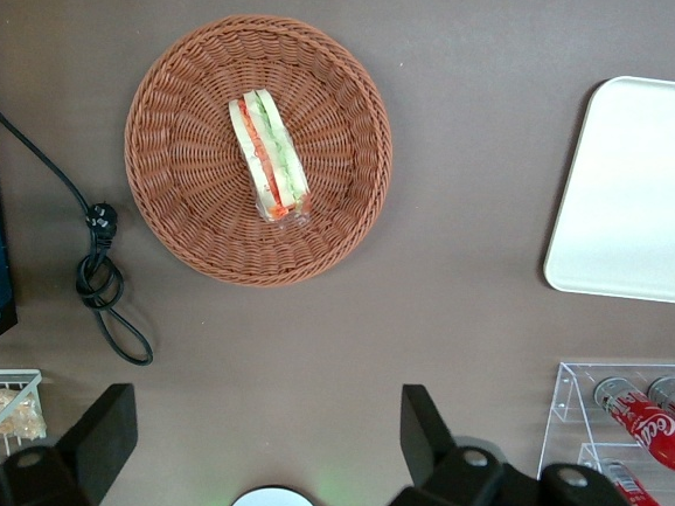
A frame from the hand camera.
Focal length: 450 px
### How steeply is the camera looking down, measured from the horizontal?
72°

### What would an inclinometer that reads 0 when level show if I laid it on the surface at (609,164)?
1°

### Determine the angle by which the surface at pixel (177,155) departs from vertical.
89°

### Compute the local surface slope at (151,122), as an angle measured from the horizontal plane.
60°

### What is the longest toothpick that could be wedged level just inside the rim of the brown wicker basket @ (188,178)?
274 mm

